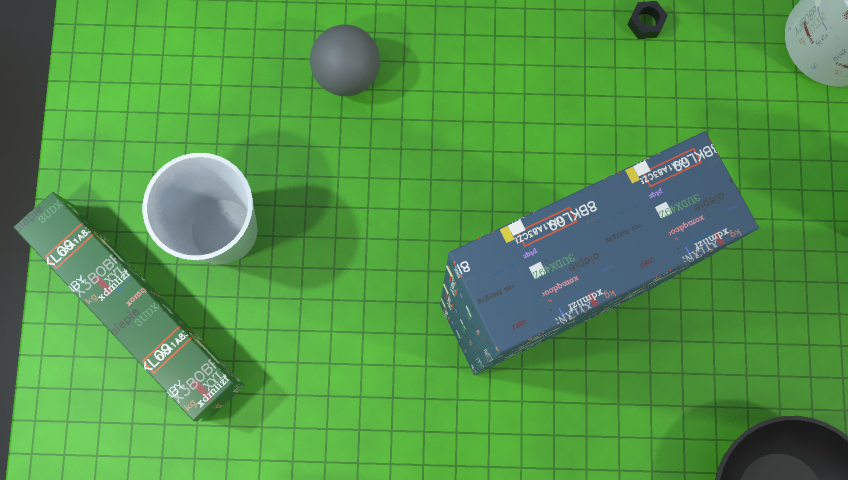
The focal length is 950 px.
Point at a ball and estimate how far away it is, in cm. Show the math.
Pixel: (345, 60)
Endpoints: (345, 25), (345, 95)
Apparent size = 95 - 25 = 70 px
True size ≈ 5.1 cm
Distance = focal length * true size / apparent size = 950 * 5.1 / 70 = 69.2 cm
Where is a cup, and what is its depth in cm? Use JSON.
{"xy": [201, 209], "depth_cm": 73.0}
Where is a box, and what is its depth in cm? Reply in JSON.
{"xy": [591, 251], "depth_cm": 49.3}
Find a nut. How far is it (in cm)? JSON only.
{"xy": [649, 10], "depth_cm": 75.8}
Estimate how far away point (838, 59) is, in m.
0.70
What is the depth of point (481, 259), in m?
0.49
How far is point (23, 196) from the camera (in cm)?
166.6
